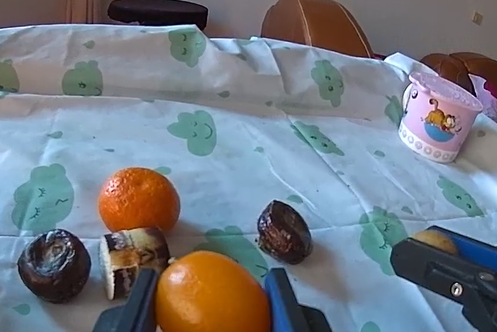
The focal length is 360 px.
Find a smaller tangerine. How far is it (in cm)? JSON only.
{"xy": [135, 198], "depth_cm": 18.9}
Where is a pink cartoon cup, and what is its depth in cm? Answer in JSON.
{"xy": [441, 110], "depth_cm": 33.8}
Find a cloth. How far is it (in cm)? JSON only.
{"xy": [16, 113], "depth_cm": 29.6}
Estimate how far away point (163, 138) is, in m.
0.303
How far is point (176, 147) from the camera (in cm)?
29.4
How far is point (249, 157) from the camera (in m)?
0.299
